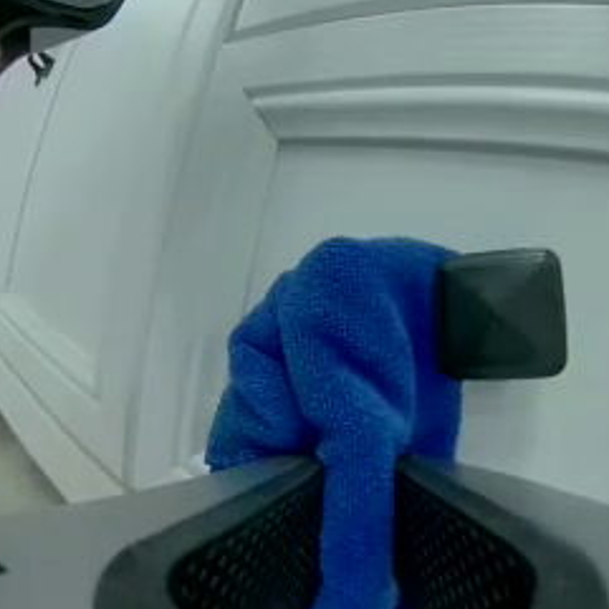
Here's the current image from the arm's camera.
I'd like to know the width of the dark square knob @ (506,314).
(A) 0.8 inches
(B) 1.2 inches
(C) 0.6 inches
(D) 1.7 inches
(B) 1.2 inches
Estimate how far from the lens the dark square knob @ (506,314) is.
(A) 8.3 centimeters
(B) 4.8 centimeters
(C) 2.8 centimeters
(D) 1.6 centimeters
(A) 8.3 centimeters
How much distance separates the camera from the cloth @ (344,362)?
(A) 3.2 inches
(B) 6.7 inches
(A) 3.2 inches
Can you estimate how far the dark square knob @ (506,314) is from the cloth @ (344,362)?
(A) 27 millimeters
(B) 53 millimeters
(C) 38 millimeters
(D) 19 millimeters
(C) 38 millimeters
